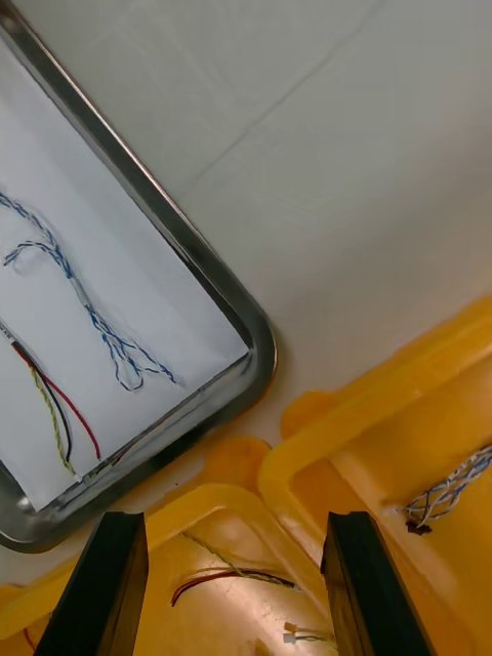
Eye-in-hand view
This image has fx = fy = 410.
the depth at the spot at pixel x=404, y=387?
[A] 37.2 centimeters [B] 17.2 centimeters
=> [B]
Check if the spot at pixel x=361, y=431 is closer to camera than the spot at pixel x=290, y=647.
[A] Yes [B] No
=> [A]
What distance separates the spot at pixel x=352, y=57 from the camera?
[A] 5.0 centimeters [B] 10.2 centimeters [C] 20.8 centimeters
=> [C]
